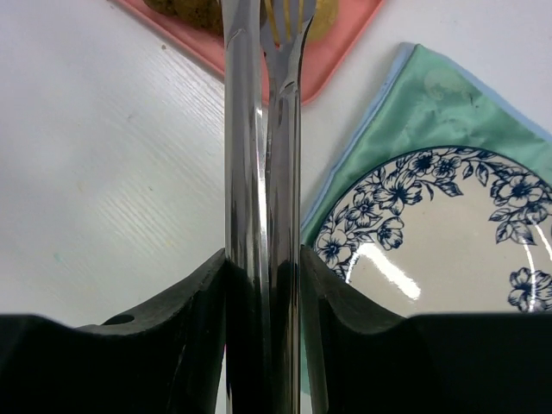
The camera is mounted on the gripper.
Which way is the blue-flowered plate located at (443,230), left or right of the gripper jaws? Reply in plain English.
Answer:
Relative to the gripper, the blue-flowered plate located at (443,230) is on the right.
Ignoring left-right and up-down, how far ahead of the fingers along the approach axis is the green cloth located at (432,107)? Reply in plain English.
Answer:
The green cloth located at (432,107) lies ahead of the gripper tips, along the gripper axis, by 13.2 cm.
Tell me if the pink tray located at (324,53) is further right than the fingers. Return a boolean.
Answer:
true
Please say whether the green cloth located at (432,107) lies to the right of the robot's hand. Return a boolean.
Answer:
true
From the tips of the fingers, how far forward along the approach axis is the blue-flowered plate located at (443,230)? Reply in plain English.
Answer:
In the gripper's forward direction, the gap from the tips to the blue-flowered plate located at (443,230) measures 7.2 cm.
